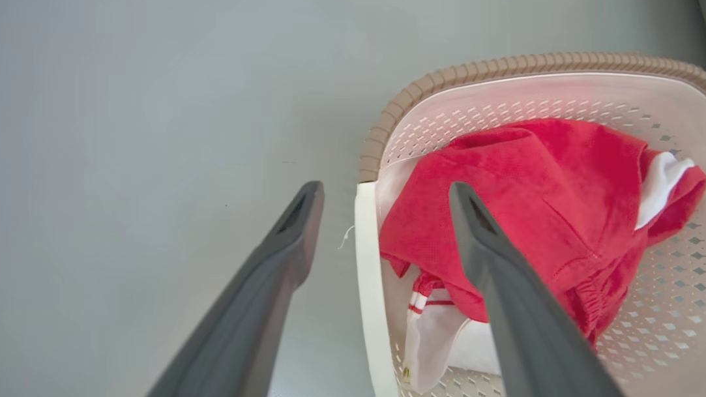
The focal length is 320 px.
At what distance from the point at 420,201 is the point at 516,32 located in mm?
263

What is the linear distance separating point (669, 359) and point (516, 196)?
6.47 inches

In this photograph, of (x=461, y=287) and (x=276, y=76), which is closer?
(x=461, y=287)

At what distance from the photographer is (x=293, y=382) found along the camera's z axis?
0.289m

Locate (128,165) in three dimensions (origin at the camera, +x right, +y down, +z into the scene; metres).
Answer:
(-0.189, -0.028, 0.277)

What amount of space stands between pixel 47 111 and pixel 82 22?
0.279 ft

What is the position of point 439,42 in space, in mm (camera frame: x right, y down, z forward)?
(94, -169, 329)

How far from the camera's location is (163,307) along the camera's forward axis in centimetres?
27.6

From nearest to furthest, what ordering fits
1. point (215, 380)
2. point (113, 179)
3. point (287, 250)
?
point (215, 380) < point (287, 250) < point (113, 179)

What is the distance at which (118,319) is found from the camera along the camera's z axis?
0.269m

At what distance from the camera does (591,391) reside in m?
0.050

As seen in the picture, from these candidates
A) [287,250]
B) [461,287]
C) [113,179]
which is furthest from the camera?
[113,179]

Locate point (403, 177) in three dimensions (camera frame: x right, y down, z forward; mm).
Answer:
(42, -17, 260)

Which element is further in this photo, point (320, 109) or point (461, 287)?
point (320, 109)

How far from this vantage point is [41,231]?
264 millimetres

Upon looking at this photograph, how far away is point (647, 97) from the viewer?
21.5cm

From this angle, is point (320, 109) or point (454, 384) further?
point (320, 109)

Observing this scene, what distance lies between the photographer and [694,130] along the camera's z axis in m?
0.212

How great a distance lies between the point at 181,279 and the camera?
27.9 cm

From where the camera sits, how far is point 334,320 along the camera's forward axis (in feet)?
0.971

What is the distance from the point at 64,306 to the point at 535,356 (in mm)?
336

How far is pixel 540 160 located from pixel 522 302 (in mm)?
184

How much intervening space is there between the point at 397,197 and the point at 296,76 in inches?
6.07
